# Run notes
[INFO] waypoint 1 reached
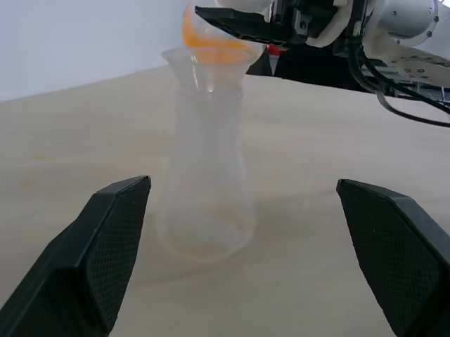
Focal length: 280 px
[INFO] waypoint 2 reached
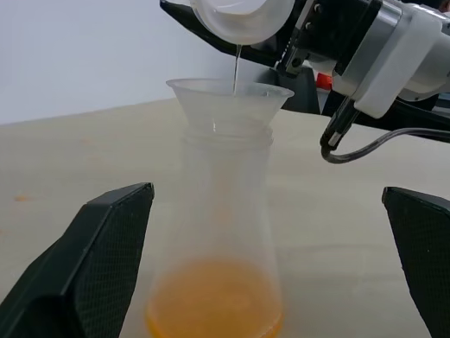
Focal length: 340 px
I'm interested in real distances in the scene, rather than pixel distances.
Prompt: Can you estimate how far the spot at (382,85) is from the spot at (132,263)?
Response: 14.2 centimeters

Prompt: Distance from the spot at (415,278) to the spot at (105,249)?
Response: 7.1 centimeters

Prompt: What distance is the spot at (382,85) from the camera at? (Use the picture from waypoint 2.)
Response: 16.2 centimeters

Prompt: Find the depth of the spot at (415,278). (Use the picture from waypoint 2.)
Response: 7.8 centimeters

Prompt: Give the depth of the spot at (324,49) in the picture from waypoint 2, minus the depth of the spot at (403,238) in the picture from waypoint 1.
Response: 10.7 centimeters

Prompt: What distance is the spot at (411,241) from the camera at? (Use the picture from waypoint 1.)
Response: 6.4 centimeters

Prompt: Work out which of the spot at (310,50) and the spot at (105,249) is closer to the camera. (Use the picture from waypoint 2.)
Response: The spot at (105,249)

